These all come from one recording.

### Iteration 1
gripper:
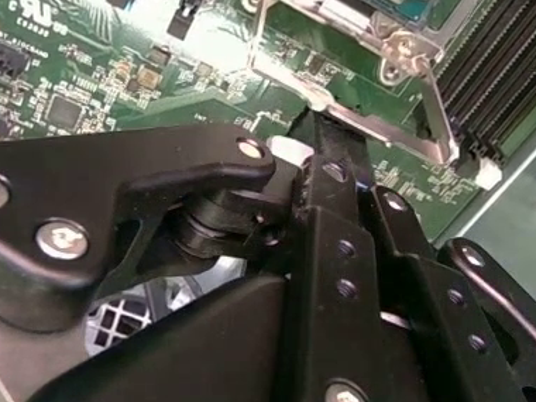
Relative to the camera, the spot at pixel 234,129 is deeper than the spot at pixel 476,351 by 38 mm.
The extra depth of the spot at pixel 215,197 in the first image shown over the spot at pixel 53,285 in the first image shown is 43 mm.

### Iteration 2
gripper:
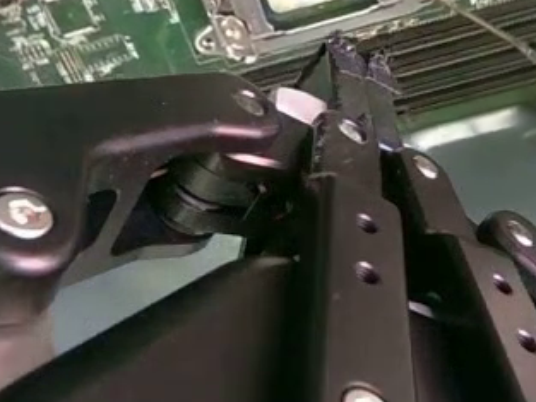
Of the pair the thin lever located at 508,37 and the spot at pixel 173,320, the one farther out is the thin lever located at 508,37.

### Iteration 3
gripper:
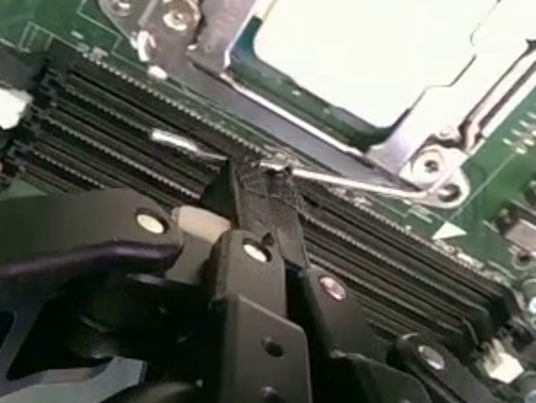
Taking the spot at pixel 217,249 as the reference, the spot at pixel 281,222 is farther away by 21 mm.
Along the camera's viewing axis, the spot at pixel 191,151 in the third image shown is 174 mm out.
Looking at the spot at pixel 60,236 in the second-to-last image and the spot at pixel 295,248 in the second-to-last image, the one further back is the spot at pixel 295,248 in the second-to-last image.
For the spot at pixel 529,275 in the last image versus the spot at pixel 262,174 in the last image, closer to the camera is the spot at pixel 262,174 in the last image.
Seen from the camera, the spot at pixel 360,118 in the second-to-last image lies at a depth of 130 mm.
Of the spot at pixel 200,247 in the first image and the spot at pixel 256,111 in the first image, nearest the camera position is the spot at pixel 200,247 in the first image.
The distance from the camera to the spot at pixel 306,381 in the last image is 89 mm.
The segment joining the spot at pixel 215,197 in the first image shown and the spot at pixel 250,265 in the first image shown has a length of 16 mm.
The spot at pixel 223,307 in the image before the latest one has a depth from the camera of 78 mm.
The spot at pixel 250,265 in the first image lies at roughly 114 mm from the camera.
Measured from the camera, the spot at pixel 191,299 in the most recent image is 111 mm away.
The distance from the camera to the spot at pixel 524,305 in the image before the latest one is 91 mm.
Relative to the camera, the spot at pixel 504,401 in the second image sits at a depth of 76 mm.
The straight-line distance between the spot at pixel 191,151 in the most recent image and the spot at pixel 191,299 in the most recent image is 69 mm.
